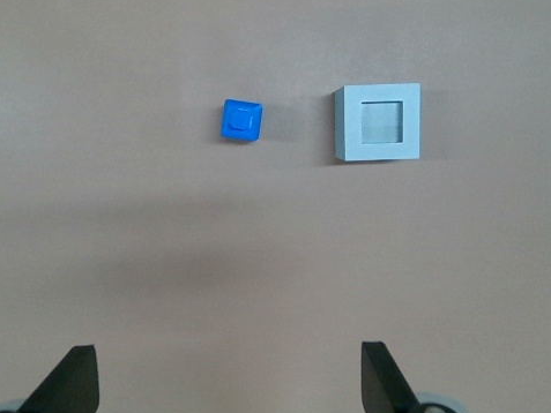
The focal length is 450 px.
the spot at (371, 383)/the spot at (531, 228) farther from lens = spot at (531, 228)
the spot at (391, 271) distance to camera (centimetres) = 64.6
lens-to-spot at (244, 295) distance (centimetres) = 64.9
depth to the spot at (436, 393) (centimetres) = 68.0
